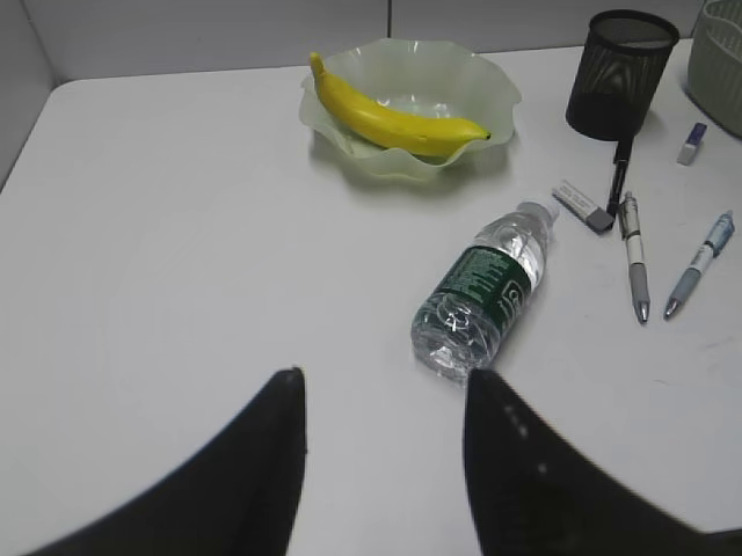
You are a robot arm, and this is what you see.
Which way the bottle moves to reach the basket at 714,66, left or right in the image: right.
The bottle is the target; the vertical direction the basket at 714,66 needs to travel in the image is down.
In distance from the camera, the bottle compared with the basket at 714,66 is closer.
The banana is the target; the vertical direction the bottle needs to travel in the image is up.
